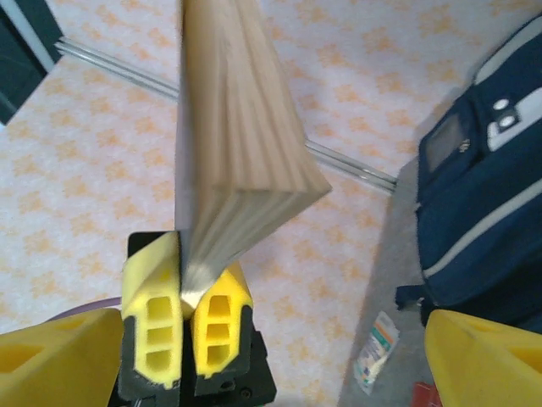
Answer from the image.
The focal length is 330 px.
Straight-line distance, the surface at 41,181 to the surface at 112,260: 25.2 cm.
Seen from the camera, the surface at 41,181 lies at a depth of 75.1 cm.
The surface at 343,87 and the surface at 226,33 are 63.5 cm apart.
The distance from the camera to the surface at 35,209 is 72.8 cm.
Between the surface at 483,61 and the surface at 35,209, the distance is 92.1 cm.
